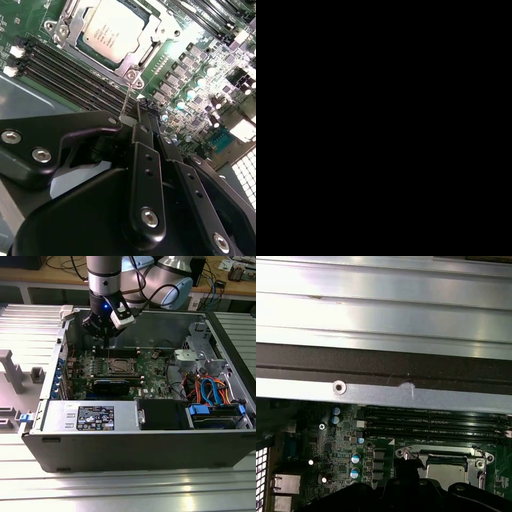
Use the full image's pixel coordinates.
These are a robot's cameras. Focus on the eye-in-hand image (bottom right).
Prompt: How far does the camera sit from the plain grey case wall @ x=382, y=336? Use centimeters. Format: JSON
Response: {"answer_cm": 25.4}

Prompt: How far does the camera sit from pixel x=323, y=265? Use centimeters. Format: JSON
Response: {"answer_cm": 25.4}

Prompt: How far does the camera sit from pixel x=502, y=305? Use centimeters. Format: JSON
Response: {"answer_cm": 24.5}

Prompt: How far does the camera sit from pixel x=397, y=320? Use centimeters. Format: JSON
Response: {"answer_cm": 25.1}

